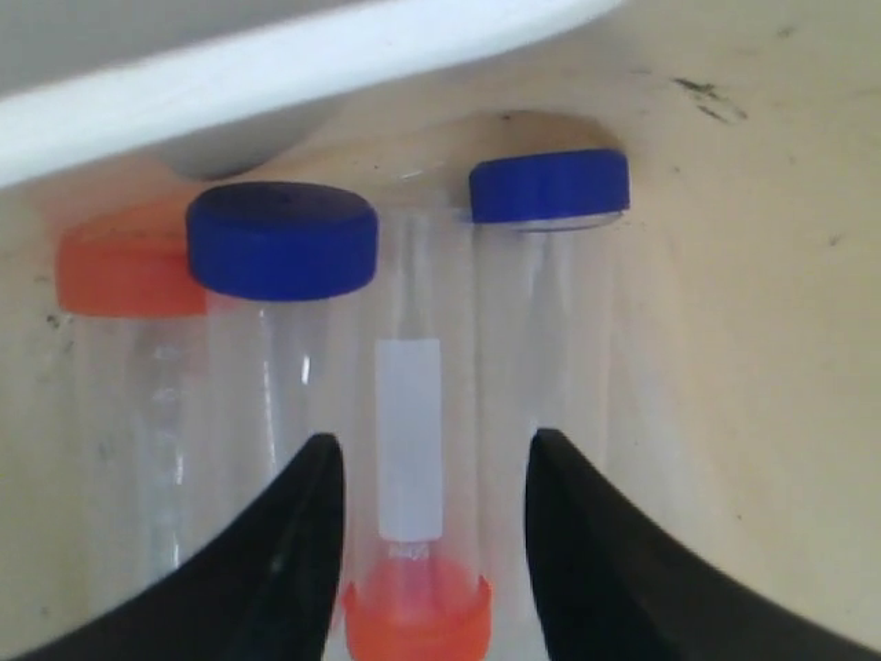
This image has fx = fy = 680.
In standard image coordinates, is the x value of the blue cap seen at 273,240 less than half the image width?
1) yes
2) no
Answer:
1
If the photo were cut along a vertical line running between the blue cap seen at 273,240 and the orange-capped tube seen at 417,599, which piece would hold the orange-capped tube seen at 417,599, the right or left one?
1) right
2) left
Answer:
1
